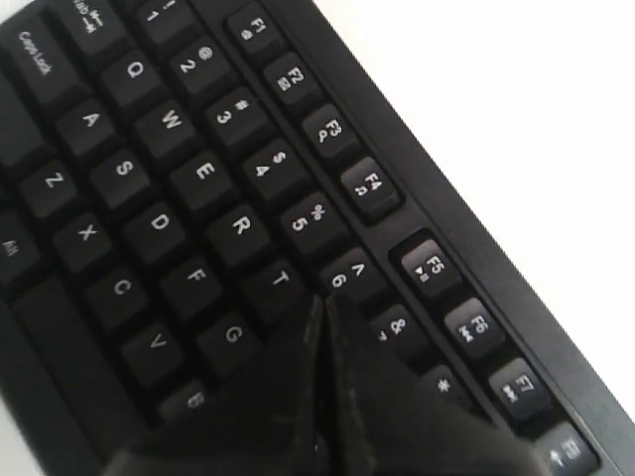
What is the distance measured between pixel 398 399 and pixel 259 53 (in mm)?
109

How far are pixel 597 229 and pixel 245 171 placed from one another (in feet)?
0.37

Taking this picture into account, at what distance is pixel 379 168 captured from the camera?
13.8cm

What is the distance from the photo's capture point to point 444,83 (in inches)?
6.46

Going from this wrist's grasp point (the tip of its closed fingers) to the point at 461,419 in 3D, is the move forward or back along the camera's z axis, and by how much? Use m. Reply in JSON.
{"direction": "back", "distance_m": 0.056}

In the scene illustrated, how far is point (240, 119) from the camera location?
14.2cm

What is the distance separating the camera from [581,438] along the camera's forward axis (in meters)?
0.13

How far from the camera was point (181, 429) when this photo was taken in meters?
0.06

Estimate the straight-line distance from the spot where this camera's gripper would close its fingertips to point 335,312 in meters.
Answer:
0.02

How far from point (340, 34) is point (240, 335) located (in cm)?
10.3

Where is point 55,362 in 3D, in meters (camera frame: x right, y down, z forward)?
(-0.074, 0.041, 0.140)

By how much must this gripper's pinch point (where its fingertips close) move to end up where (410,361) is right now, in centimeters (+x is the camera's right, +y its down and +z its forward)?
(2.4, 0.5, 1.2)

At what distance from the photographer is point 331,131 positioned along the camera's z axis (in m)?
0.14

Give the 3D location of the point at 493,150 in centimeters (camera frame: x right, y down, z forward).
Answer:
(5.8, -2.2, 16.1)

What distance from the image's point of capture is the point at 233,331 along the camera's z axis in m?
0.14

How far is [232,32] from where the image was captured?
0.15 m

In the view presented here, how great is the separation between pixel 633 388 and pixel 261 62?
149mm

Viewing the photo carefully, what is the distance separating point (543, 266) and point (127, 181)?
0.424ft

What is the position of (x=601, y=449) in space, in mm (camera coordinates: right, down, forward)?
(75, 61, 129)

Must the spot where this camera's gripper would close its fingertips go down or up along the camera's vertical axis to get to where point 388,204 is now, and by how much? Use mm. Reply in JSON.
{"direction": "up", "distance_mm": 37}

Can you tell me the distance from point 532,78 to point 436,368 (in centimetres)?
10.1

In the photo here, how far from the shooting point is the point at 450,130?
0.530ft
